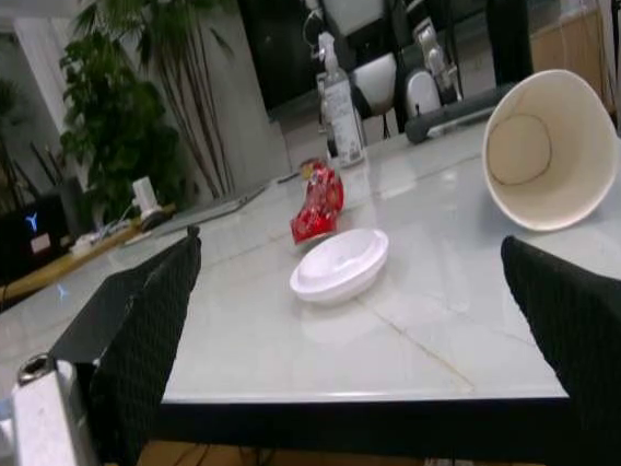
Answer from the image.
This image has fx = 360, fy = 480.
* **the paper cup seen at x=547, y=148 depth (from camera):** 33 cm
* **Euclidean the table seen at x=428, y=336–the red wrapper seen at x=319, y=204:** 24 cm
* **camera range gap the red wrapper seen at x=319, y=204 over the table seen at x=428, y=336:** 22 cm
